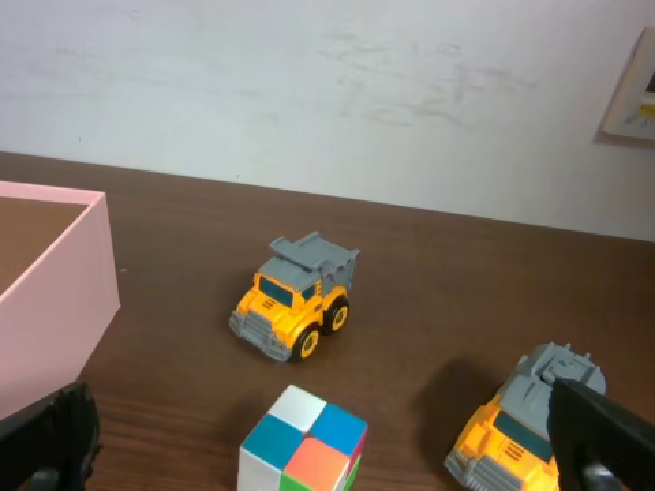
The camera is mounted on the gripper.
Pushing the toy truck at (292, 308) to the coloured puzzle cube at (302, 448) moves it, in depth from the camera, closer
As viewed by the camera, the toy truck at (292, 308) sits, relative to the gripper fingers, on the left.
the on-screen vertical direction for getting the coloured puzzle cube at (302, 448) to the toy truck at (292, 308) is up
